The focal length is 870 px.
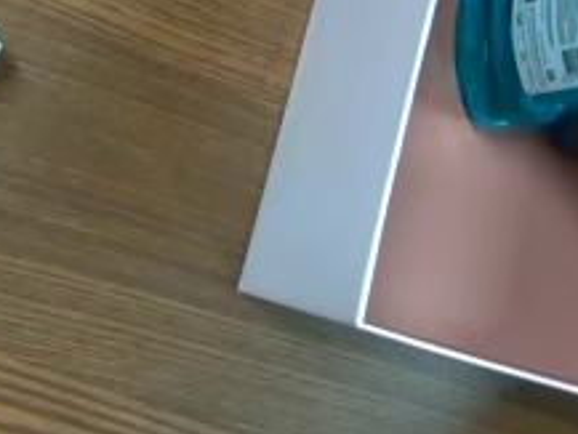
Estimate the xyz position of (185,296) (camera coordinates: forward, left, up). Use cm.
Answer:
(32.1, 3.9, -2.9)

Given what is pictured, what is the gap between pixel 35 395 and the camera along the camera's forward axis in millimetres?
300

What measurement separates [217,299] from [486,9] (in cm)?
15.6

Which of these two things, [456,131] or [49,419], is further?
[456,131]

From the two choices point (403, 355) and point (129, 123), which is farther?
point (403, 355)

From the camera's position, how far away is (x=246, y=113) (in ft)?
1.081

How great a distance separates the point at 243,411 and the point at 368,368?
0.054m

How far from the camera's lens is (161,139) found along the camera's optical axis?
31.6cm

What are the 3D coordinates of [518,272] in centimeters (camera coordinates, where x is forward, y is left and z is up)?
(38.1, -9.6, -2.3)

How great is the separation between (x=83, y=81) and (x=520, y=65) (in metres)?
0.162

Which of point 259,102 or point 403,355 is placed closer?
point 259,102

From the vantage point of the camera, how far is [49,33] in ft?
0.977

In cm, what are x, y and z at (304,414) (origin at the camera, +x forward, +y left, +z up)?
(34.2, -0.5, -7.4)

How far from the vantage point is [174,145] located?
0.318m

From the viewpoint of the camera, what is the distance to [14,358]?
0.972ft

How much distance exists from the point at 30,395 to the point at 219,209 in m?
0.094

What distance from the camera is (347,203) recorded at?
0.267 meters

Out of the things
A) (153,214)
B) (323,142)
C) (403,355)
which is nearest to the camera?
(323,142)

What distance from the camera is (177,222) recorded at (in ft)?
1.047

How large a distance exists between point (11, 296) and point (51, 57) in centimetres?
8.5

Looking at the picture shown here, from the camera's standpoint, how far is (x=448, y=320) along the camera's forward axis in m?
0.366

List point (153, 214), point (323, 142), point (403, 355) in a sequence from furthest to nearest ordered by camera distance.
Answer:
1. point (403, 355)
2. point (153, 214)
3. point (323, 142)

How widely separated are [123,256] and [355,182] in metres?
0.095
